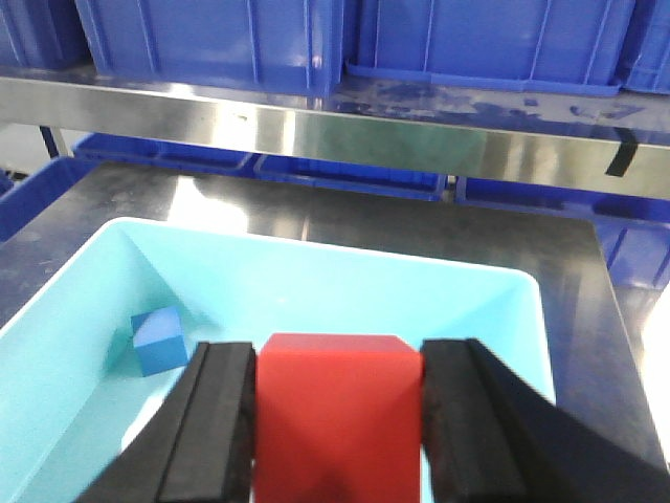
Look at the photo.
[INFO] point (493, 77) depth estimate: 68.0 cm
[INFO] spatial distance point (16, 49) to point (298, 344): 71.3 cm
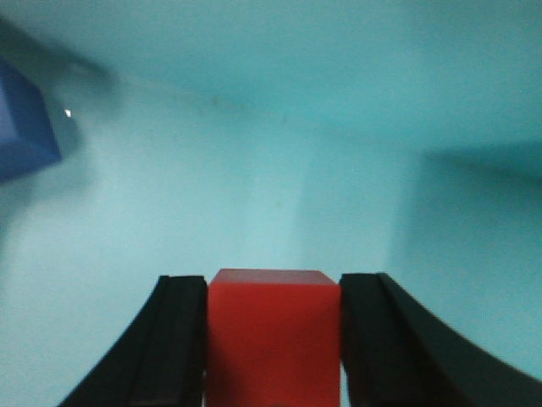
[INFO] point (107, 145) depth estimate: 19.8 cm
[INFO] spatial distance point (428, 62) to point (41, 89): 17.1 cm
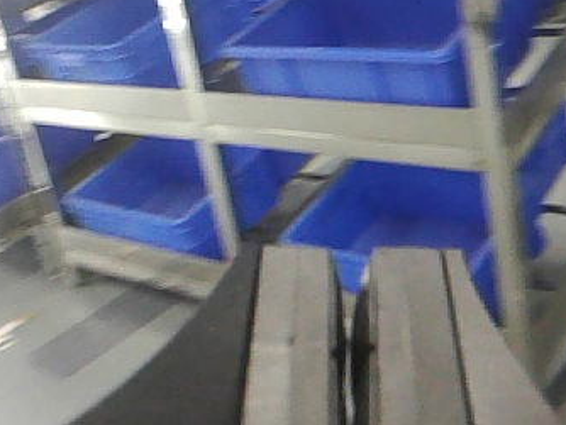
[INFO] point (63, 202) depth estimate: 211.0 cm
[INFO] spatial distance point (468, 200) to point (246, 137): 48.2 cm
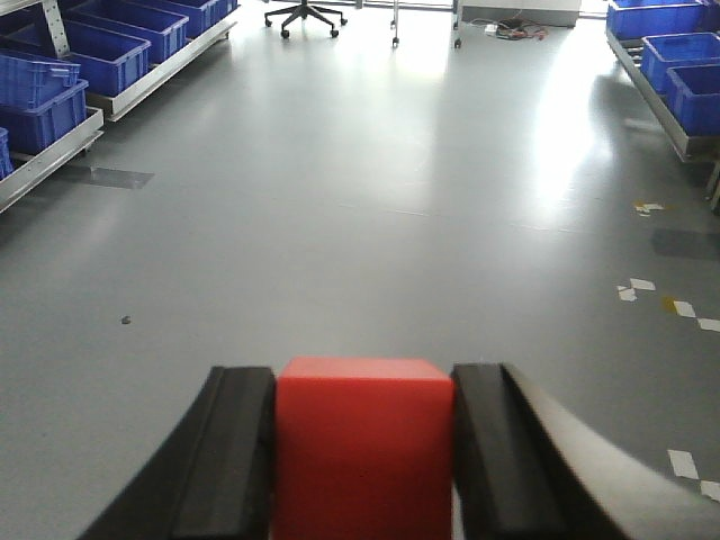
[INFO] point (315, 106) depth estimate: 294.5 cm
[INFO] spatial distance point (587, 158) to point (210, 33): 221.8 cm
